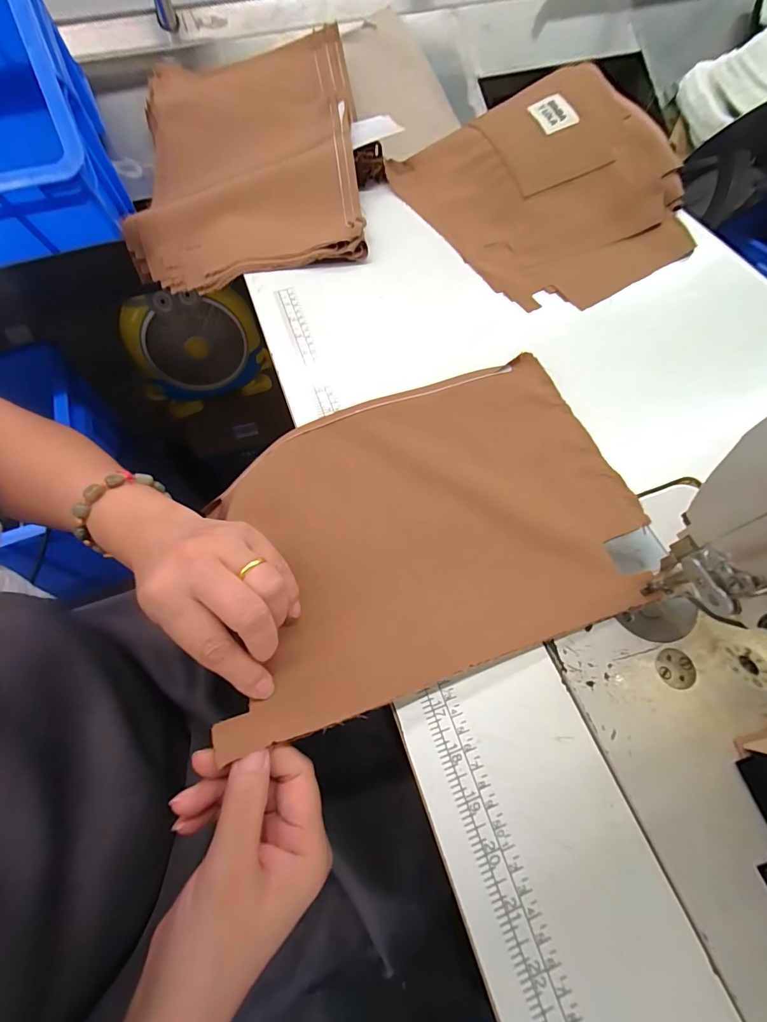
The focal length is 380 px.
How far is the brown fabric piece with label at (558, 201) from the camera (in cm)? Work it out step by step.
Endpoints: (454, 250), (666, 136)
True size ≈ 28.6 cm
Apparent size = √((666 − 454)² + (250 − 136)²) = 241 px
Depth = focal length × true size / apparent size = 380 × 28.6 / 241 = 45.1 cm
